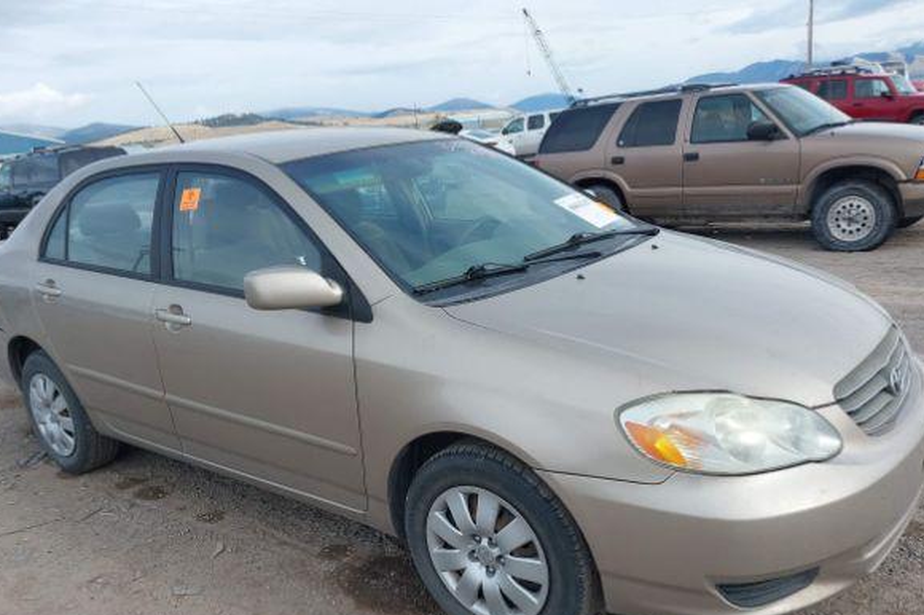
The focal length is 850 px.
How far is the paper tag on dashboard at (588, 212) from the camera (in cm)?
378.7
